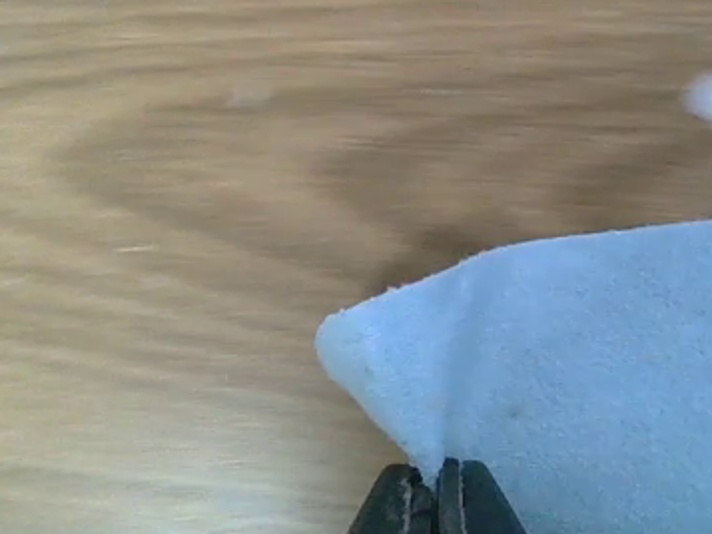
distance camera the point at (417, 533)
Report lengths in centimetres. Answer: Depth: 8 cm.
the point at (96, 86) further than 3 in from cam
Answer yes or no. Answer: yes
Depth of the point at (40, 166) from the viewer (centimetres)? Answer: 11 cm.
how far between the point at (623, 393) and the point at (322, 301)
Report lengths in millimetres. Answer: Close to 39 mm.
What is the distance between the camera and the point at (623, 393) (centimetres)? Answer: The point at (623, 393) sits about 9 cm away.
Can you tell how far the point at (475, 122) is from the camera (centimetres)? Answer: It's roughly 10 cm from the lens.
